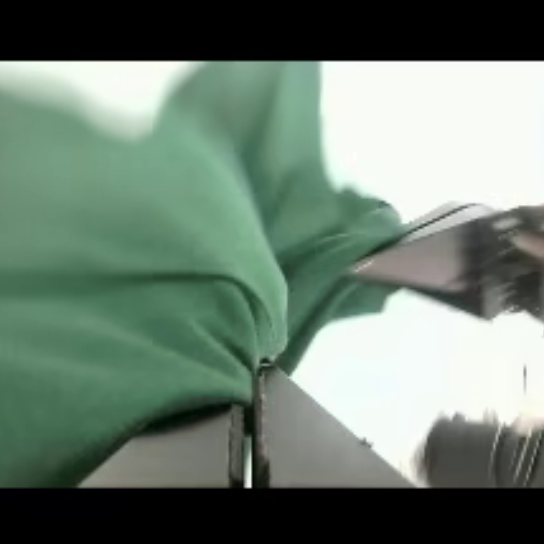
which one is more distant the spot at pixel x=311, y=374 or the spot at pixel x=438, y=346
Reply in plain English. Of the pair the spot at pixel x=311, y=374 and the spot at pixel x=438, y=346, the one farther out is the spot at pixel x=438, y=346.
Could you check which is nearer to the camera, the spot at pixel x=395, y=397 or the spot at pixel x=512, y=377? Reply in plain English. Between the spot at pixel x=512, y=377 and the spot at pixel x=395, y=397, the nearer to the camera turns out to be the spot at pixel x=395, y=397.
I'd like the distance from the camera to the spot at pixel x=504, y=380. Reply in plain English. The camera's distance to the spot at pixel x=504, y=380 comes out to 0.768m.
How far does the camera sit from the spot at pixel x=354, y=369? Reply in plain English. Along the camera's viewing axis, the spot at pixel x=354, y=369 is 0.549m out.
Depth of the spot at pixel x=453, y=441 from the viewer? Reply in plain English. The depth of the spot at pixel x=453, y=441 is 0.603m.
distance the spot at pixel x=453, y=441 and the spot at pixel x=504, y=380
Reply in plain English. The segment joining the spot at pixel x=453, y=441 and the spot at pixel x=504, y=380 has a length of 0.202m.
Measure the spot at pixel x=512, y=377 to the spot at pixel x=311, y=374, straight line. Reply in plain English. The spot at pixel x=311, y=374 lies at a distance from the spot at pixel x=512, y=377 of about 0.394m.
